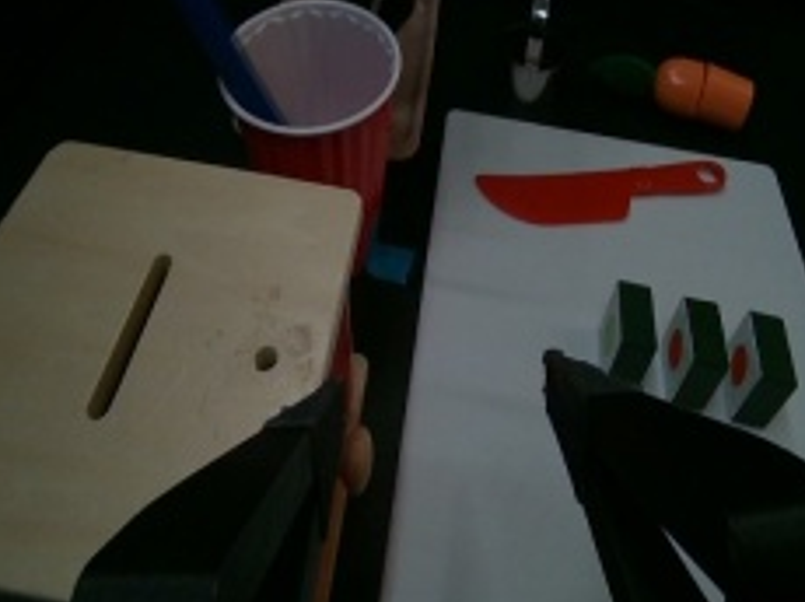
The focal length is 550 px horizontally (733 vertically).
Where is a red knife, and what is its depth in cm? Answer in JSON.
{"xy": [582, 197], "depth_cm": 40.8}
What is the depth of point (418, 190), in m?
0.41
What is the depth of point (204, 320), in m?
0.20
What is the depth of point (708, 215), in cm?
41.1
